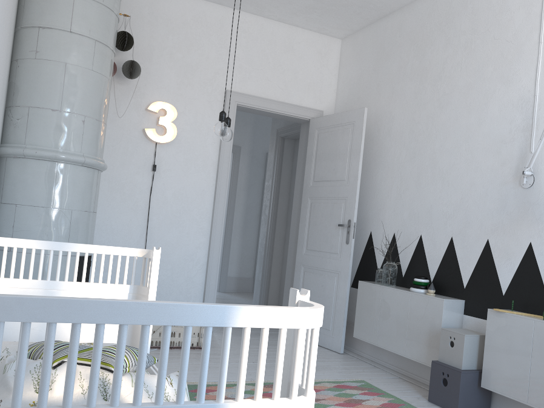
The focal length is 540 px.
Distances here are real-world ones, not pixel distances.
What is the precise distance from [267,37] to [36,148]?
7.96ft

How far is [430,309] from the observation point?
355 centimetres

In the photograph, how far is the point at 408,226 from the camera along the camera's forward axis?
4128 mm

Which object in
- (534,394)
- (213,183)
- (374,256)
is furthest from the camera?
(213,183)

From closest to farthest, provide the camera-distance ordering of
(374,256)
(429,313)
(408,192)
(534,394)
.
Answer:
(534,394) → (429,313) → (408,192) → (374,256)

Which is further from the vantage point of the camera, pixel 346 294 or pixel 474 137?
pixel 346 294

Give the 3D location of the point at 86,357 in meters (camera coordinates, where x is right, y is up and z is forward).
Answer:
(-0.51, -0.43, 1.48)

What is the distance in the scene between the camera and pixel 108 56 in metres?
3.95

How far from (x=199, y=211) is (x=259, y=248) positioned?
198 cm

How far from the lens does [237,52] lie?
4.93 m

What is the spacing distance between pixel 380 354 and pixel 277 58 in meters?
2.82

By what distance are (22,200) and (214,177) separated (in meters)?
1.71

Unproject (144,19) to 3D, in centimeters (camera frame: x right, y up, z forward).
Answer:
(-108, 157, 458)

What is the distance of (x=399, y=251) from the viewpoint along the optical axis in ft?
13.7

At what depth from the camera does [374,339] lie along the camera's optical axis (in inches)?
160

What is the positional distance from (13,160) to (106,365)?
104 inches

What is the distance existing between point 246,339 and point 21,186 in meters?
3.25

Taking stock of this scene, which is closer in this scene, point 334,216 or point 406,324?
point 406,324

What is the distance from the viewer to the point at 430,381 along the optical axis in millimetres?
3309

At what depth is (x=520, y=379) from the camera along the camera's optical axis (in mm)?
2877

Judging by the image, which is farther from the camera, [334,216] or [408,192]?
[334,216]

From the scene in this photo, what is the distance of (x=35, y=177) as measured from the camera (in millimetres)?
3599

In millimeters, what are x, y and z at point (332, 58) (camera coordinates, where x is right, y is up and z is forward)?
(603, 1440, 5355)
